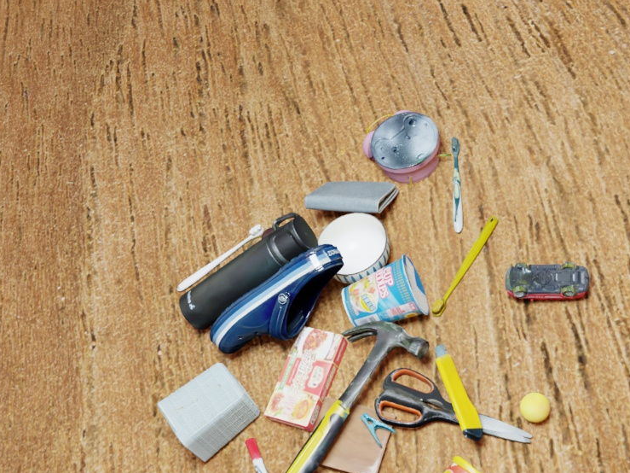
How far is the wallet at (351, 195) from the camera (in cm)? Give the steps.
Edge pixels: (306, 195), (395, 198)
Actual size ≈ 14.6 cm
Size in the image = √((395 − 306)² + (198 − 195)²) = 89 px
Focal length ≈ 780 px
Depth = focal length × actual size ÷ size in the image = 780 × 14.6 ÷ 89 = 128.0 cm
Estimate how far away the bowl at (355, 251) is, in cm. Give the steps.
Edge pixels: (320, 244), (375, 216)
Actual size ≈ 9.8 cm
Size in the image = √((375 − 320)² + (244 − 216)²) = 62 px
Depth = focal length × actual size ÷ size in the image = 780 × 9.8 ÷ 62 = 123.3 cm
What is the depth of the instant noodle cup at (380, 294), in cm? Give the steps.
Edge pixels: (345, 310), (422, 283)
Actual size ≈ 12.3 cm
Size in the image = √((422 − 345)² + (310 − 283)²) = 82 px
Depth = focal length × actual size ÷ size in the image = 780 × 12.3 ÷ 82 = 117.0 cm
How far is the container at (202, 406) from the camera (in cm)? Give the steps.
Edge pixels: (175, 436), (241, 385)
Actual size ≈ 12.4 cm
Size in the image = √((241 − 175)² + (436 − 385)²) = 83 px
Depth = focal length × actual size ÷ size in the image = 780 × 12.4 ÷ 83 = 116.5 cm
